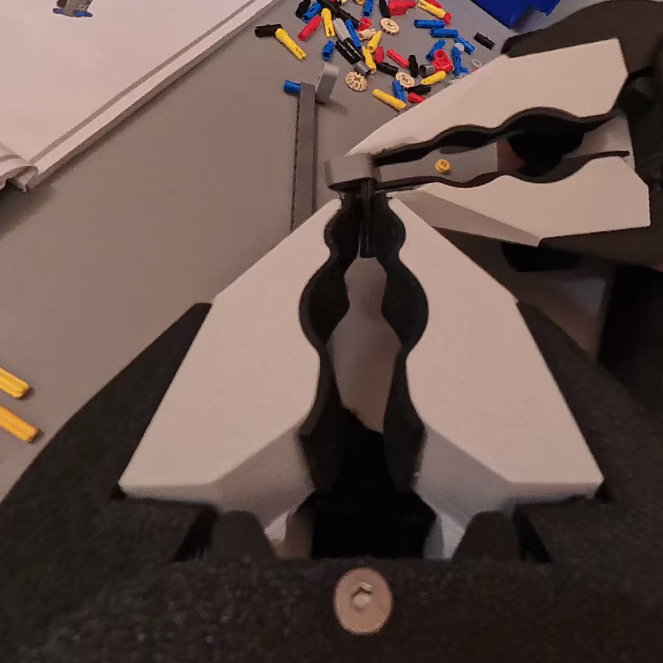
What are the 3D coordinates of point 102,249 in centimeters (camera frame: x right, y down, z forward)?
(-8.3, -3.3, 18.6)

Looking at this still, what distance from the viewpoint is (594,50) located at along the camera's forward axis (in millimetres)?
144

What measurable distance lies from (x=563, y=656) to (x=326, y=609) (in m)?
0.023

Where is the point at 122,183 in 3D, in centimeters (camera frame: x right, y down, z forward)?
(-8.3, -6.2, 19.8)

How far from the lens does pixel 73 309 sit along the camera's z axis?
176mm

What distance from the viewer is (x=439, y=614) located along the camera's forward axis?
0.173ft

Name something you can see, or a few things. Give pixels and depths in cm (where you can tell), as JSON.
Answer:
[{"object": "table", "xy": [168, 183], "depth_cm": 20.4}, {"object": "small black pin", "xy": [364, 221]}]

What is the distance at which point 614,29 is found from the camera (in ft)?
0.472

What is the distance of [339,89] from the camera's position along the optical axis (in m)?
0.258

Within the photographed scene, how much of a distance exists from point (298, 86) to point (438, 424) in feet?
0.729

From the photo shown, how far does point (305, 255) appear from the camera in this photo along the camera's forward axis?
109 millimetres

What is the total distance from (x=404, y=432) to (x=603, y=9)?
0.532 ft

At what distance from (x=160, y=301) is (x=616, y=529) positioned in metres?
0.162

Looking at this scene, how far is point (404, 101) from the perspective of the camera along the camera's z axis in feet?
0.879

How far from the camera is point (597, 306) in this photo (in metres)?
0.261
